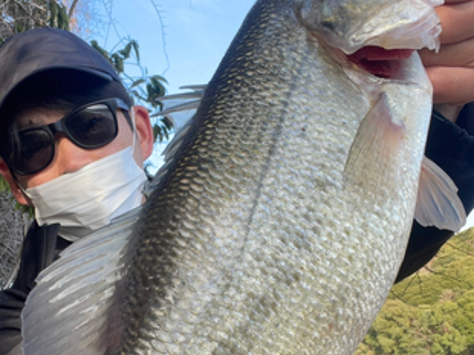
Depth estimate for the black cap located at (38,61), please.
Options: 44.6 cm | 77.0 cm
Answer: 77.0 cm
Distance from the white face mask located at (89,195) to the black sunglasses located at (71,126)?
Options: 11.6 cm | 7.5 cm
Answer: 7.5 cm
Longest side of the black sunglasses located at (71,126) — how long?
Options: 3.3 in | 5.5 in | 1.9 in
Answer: 5.5 in
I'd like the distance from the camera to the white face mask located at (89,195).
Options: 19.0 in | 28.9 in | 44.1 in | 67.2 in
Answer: 28.9 in
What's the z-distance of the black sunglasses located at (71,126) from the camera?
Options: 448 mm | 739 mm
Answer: 739 mm
